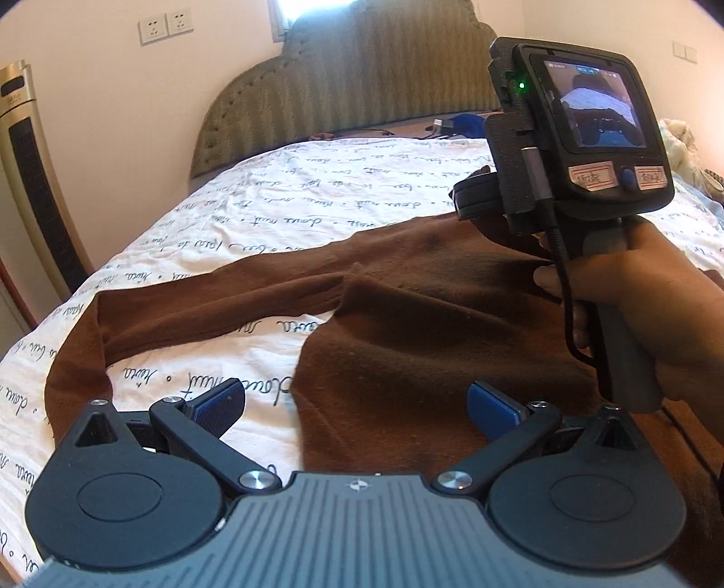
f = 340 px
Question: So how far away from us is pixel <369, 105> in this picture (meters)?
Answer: 1.147 m

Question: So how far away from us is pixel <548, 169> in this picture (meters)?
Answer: 0.113 m

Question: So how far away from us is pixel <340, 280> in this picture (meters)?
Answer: 0.294 m

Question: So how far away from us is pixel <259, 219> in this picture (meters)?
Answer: 0.417 m

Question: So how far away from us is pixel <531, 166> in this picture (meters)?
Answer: 0.113 m

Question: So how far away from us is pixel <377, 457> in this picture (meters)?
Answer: 0.171 m

